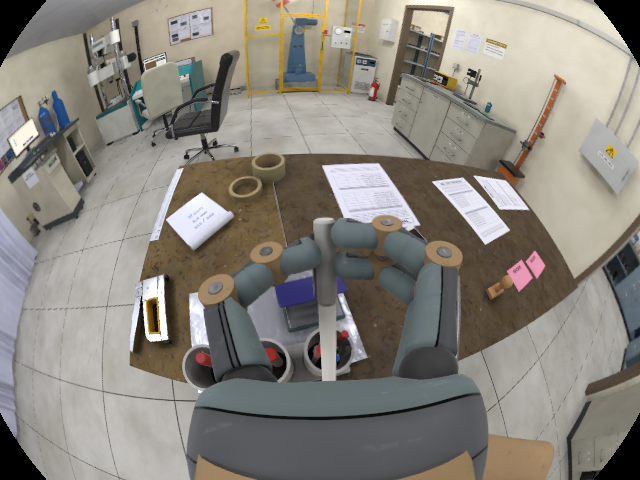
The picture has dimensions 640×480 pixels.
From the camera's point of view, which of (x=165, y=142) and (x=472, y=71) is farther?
(x=165, y=142)

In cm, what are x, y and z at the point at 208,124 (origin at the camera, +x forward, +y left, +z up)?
(150.4, 93.9, 97.2)

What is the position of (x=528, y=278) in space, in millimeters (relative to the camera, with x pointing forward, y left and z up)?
(471, -672, -124)

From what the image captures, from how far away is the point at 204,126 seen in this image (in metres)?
1.497

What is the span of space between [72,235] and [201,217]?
2449 mm

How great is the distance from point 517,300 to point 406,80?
2741mm

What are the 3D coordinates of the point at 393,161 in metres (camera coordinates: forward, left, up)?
(0.757, -0.276, 0.295)

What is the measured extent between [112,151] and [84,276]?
2620 mm

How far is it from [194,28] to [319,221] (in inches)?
200.99

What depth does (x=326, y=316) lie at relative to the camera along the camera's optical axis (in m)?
0.115

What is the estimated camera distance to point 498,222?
0.615m

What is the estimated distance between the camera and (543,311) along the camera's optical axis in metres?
0.401

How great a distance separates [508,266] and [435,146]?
1959mm

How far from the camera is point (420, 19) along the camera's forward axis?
2817 millimetres

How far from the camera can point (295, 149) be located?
7.039ft

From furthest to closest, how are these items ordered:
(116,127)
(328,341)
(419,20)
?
(419,20) → (116,127) → (328,341)

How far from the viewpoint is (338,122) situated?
269.1 cm

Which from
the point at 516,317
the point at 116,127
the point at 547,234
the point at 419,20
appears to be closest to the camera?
the point at 516,317

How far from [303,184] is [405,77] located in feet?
8.501

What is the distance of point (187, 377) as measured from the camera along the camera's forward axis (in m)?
0.209

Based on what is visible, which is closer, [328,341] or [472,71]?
[328,341]

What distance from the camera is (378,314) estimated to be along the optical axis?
407mm
